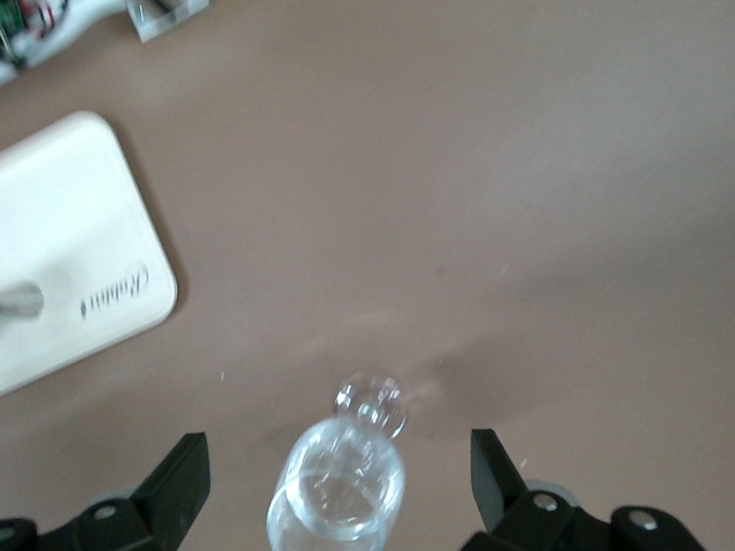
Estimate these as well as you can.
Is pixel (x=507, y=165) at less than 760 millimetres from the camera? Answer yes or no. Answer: yes
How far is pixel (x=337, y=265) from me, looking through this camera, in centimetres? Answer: 42.5 centimetres
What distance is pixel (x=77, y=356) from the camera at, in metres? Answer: 0.459 metres
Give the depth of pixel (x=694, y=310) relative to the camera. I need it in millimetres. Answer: 384 millimetres
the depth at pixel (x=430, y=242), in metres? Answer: 0.412 metres
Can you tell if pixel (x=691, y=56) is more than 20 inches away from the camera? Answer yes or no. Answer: no
